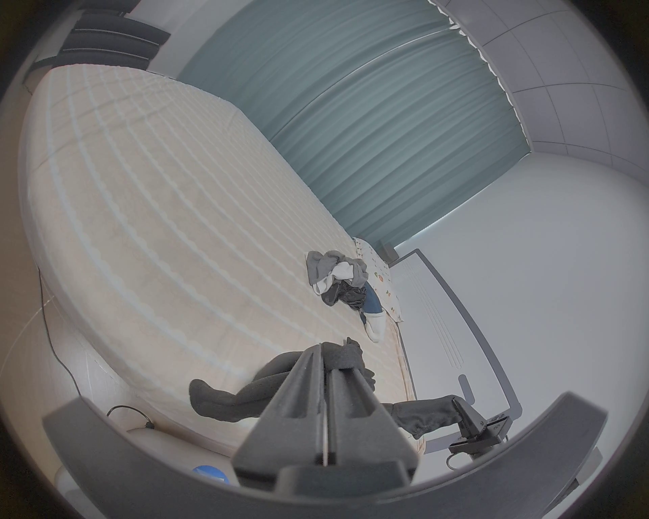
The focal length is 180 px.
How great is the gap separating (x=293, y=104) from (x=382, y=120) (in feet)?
2.759

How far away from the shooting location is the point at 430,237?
5.148 ft

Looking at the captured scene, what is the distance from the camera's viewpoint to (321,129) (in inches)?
55.35

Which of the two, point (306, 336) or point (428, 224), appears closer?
point (306, 336)

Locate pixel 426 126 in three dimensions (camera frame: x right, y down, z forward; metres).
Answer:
(0.971, -1.258, 1.267)

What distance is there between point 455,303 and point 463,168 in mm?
1462

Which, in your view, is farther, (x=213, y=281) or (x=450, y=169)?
(x=450, y=169)

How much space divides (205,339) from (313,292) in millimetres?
369

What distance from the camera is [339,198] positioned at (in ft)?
5.622

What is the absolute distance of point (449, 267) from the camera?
1146mm

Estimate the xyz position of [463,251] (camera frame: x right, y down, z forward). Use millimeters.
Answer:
(1087, -64, 1148)

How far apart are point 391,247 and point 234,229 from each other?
1.746m

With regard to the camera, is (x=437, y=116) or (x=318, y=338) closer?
(x=318, y=338)

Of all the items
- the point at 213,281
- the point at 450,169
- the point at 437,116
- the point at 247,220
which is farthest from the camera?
the point at 450,169

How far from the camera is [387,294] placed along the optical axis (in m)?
1.076

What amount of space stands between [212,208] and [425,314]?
1211 mm

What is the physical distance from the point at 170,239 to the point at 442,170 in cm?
207.9

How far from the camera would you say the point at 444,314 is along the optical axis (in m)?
0.901

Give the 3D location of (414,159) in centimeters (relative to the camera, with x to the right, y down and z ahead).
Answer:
(87.1, -96.4, 144.0)

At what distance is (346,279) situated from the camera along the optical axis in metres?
0.595

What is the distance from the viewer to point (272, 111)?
1338 mm

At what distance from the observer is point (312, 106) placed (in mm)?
1300

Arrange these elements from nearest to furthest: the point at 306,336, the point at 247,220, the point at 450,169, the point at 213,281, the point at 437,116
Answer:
the point at 213,281, the point at 306,336, the point at 247,220, the point at 437,116, the point at 450,169
